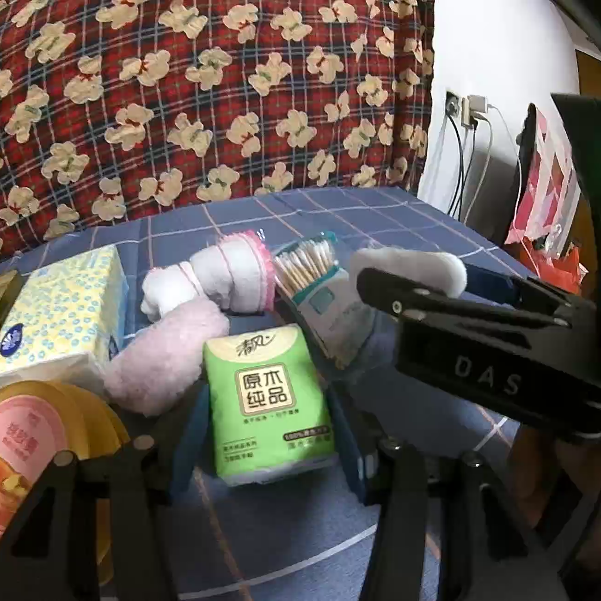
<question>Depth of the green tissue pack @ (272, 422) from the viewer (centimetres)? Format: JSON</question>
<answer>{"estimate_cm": 10.2}</answer>
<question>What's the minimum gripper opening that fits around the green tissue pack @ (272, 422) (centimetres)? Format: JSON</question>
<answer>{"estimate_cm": 4.6}</answer>
